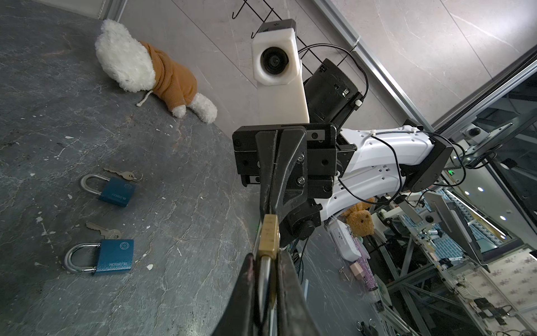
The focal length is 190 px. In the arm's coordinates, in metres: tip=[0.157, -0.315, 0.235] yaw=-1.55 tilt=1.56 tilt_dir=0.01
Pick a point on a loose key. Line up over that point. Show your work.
Loose key: at (104, 231)
Spot straight below the gripper: below the picture
Gap right in the picture ≈ -0.100 m
Gap up in the picture ≈ 0.121 m
Picture right, in the arm's axes = (cos(yaw), sin(yaw)) = (cos(-1.55), sin(-1.55)) = (0.021, -1.000)
Picture up, in the arm's axes = (-sin(yaw), cos(yaw)) = (1.000, 0.021)
Move = gap right * picture right + gap up * picture up = -0.100 * (0.021, -1.000) + 0.121 * (1.000, 0.021) = (0.119, 0.103) m
Goal = tip + move = (0.157, -0.315) + (0.119, 0.103) = (0.276, -0.212) m
Length of the move = sqrt(0.119^2 + 0.103^2) = 0.157 m
Lined up to begin with (within 0.02 m)? 0.157 >= 0.02, so no
